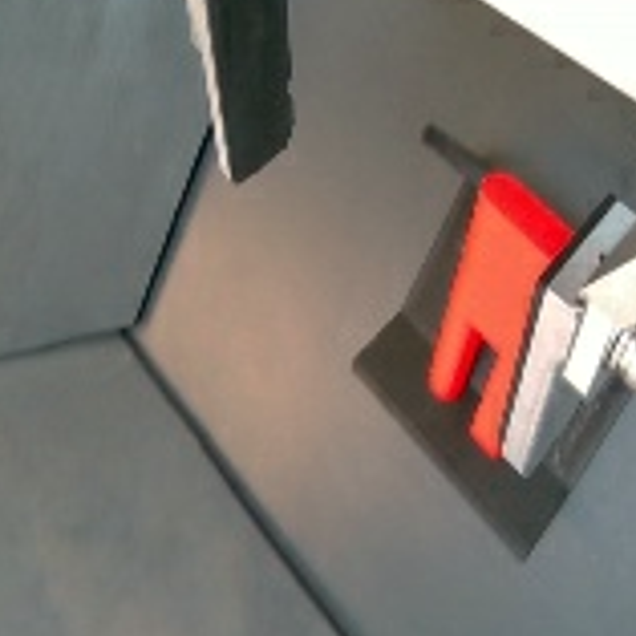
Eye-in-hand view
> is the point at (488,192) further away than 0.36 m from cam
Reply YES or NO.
NO
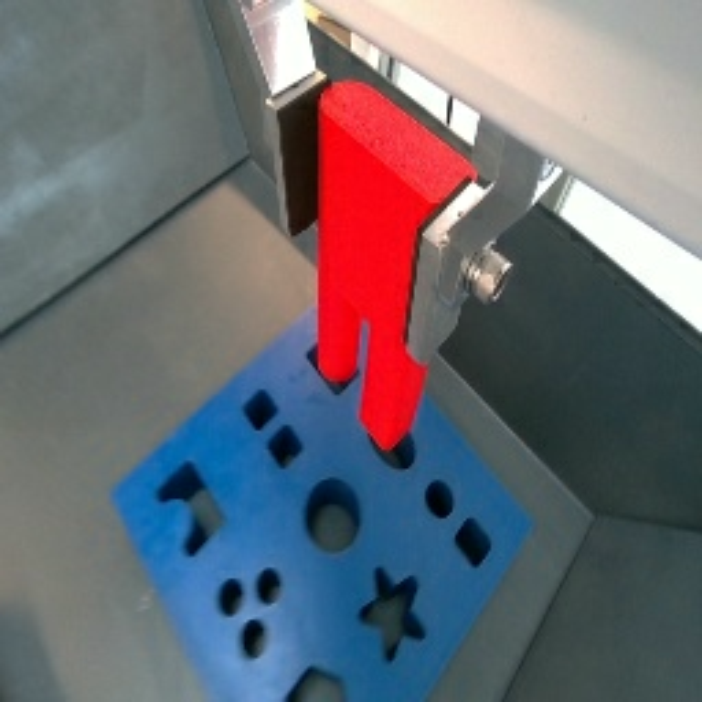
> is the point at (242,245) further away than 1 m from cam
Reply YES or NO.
NO
